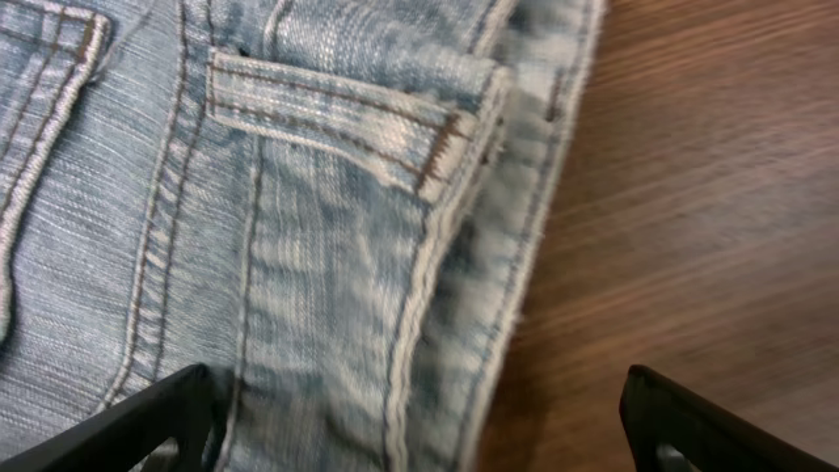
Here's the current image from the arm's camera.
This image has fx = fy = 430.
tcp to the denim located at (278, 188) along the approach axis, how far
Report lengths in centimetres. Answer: 3.1 centimeters
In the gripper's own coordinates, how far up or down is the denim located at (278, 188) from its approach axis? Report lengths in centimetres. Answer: 3.6 centimeters up
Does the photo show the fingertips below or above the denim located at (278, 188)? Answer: below
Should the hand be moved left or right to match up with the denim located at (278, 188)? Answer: left
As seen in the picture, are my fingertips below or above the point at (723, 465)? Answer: above
